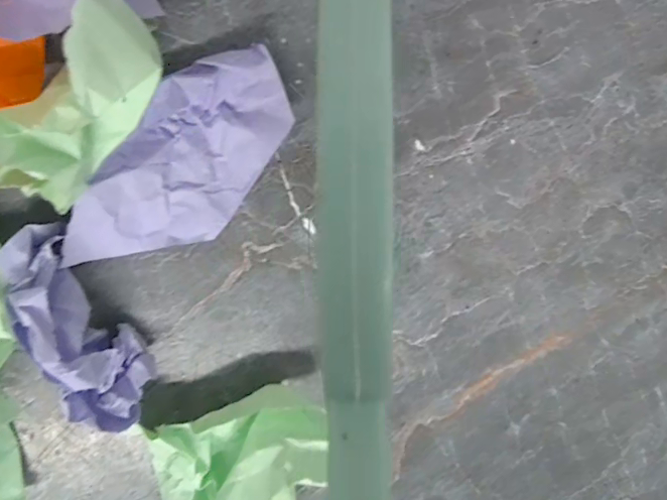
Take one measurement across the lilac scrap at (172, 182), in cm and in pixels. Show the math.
Physical size ~ 7.9 cm
Edges: (119, 256), (267, 52)
Size in pixels = sqrt((267 - 119)**2 + (256 - 52)**2) = 252 px
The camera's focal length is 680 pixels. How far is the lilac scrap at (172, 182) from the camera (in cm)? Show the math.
Distance = focal length * physical size / size in pixels = 680 * 7.9 / 252 = 21.3 cm
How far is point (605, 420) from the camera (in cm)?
28.6
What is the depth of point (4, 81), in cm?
19.6
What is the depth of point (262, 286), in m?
0.240
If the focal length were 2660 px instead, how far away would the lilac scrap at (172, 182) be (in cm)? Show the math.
Distance = focal length * physical size / size in pixels = 2660 * 7.9 / 252 = 83.4 cm
